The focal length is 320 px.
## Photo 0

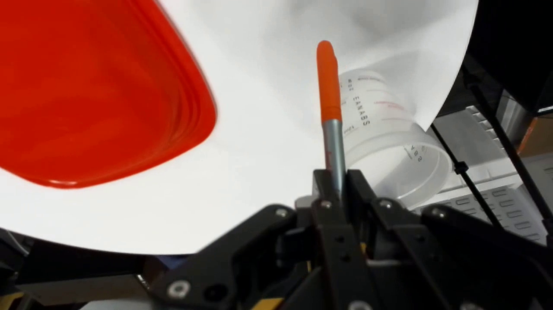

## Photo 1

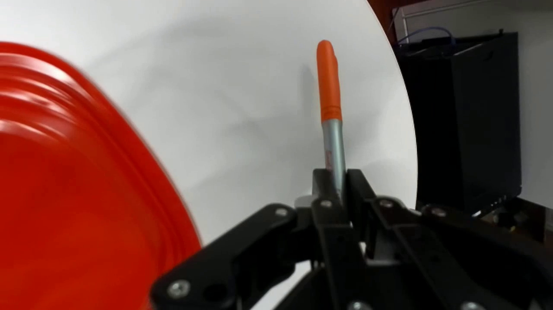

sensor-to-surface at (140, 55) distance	22.2 centimeters
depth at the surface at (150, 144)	23.8 centimeters
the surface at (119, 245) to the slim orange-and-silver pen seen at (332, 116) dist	18.4 centimeters
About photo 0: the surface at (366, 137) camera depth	23.5 centimeters
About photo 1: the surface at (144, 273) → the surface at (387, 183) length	24.8 centimeters
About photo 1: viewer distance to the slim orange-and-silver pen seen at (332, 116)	16.7 centimeters
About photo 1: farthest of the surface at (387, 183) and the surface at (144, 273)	the surface at (387, 183)
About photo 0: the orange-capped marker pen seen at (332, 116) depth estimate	16.8 centimeters
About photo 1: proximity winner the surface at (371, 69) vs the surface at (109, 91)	the surface at (109, 91)
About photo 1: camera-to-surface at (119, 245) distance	23.6 centimeters
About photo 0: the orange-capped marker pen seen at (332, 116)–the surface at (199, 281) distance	11.1 centimeters
